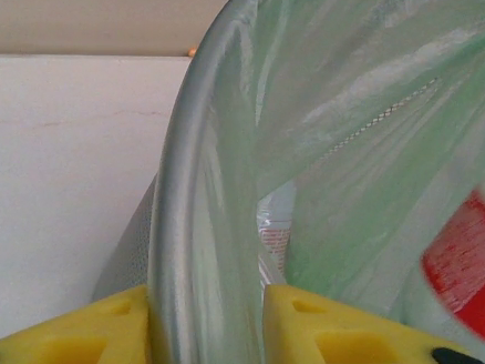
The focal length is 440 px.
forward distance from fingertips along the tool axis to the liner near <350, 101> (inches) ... 5.0
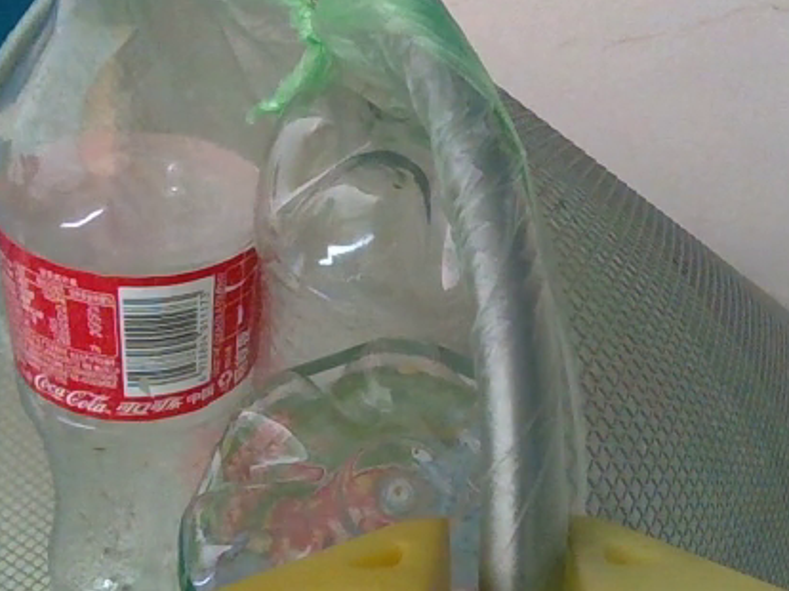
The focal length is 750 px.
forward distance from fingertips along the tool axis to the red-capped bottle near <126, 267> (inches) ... 2.8
